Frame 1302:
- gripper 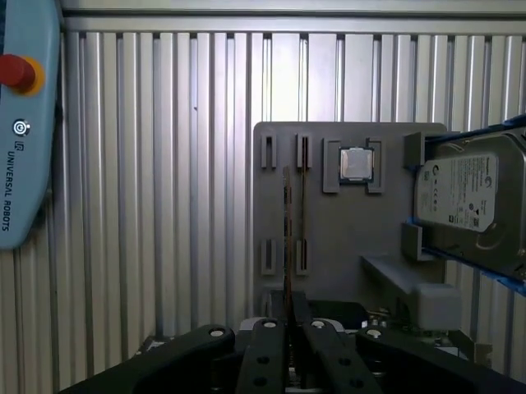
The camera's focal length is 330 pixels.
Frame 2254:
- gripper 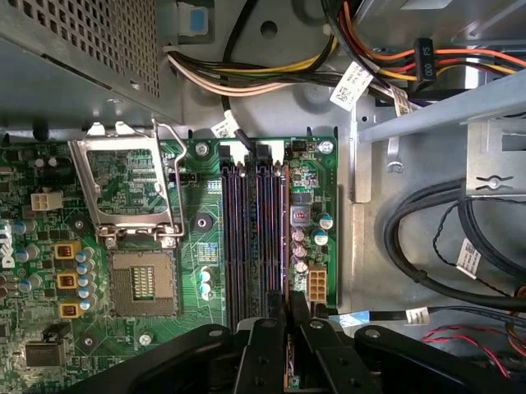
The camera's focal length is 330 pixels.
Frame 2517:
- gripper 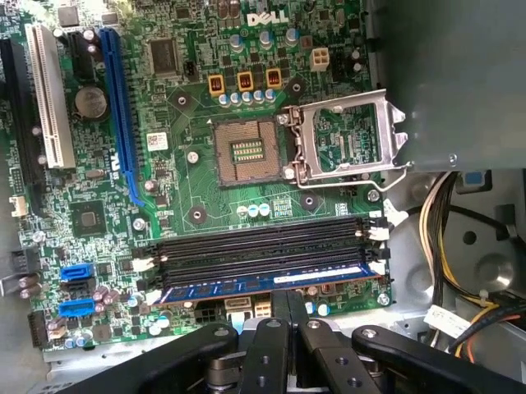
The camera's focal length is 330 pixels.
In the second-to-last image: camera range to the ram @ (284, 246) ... 18.6 cm
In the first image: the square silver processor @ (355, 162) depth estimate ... 33.2 cm
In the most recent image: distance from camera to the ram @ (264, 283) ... 20.3 cm
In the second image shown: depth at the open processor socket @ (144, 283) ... 19.9 cm
